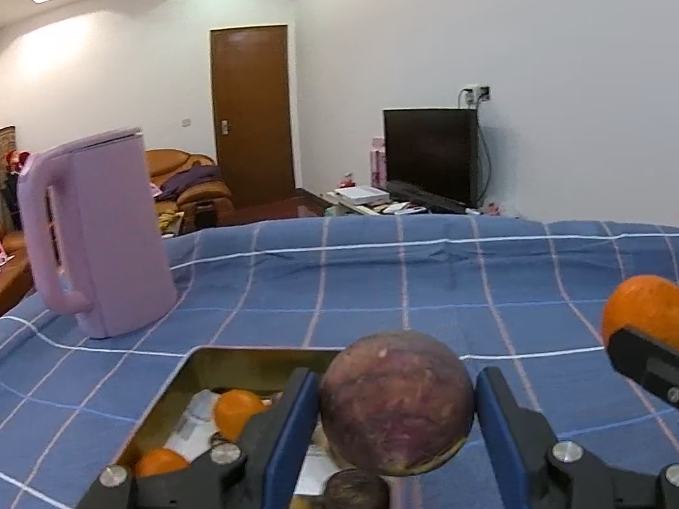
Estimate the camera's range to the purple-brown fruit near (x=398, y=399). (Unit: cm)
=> 10.3
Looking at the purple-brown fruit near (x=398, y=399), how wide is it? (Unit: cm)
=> 4.5
